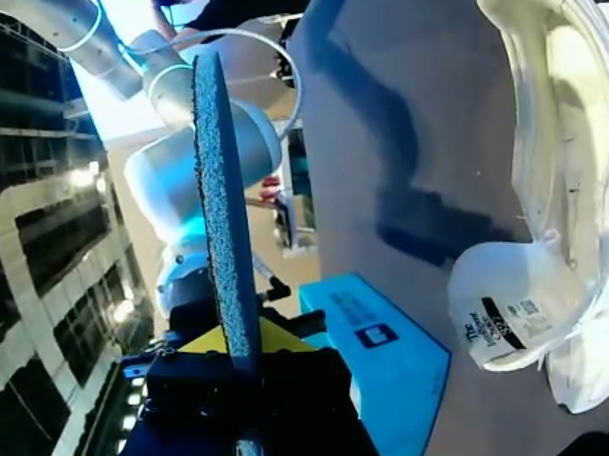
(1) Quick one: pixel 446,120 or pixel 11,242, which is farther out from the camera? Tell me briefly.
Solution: Farther: pixel 11,242
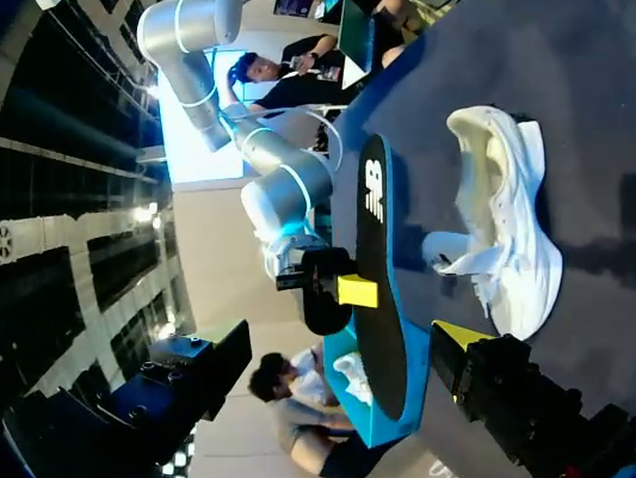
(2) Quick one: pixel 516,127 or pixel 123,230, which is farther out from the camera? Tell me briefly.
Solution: Farther: pixel 123,230
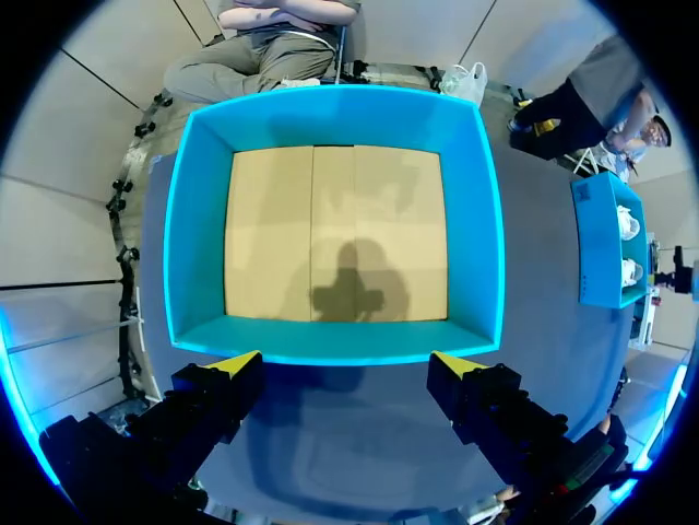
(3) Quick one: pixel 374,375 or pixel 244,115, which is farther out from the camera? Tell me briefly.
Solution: Farther: pixel 374,375
